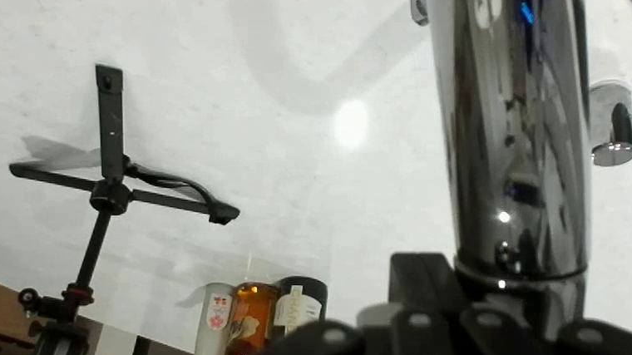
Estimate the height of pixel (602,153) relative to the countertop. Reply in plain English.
Its height is 5.9 centimeters.
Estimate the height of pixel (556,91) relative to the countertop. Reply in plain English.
It's 29.3 centimeters up.
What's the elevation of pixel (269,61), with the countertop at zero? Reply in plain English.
Its height is 0.0 centimeters.
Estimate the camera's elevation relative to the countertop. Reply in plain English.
The camera is at 41.1 centimeters.
